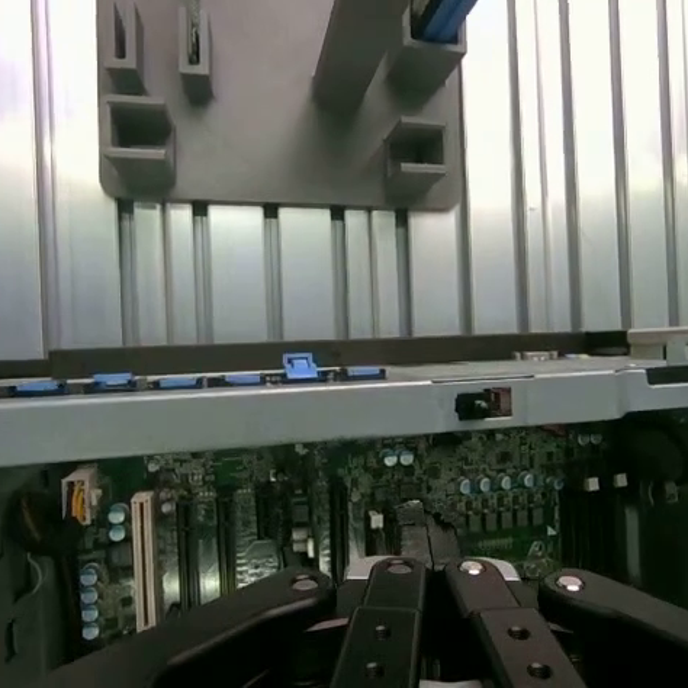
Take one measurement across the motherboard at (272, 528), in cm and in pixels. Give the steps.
Actual size ≈ 29.0 cm
Opposite edges: (76, 557), (579, 485)
Size in the image = √((579 − 76)² + (557 − 485)²) = 508 px
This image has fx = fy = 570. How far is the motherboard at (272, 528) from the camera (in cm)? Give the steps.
Depth = focal length × actual size / size in the image = 570 × 29.0 / 508 = 32.5 cm
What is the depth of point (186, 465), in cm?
30.8
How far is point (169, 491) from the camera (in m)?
0.30
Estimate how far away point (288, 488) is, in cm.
32.0
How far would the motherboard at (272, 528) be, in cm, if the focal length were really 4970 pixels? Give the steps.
Depth = focal length × actual size / size in the image = 4970 × 29.0 / 508 = 283.7 cm
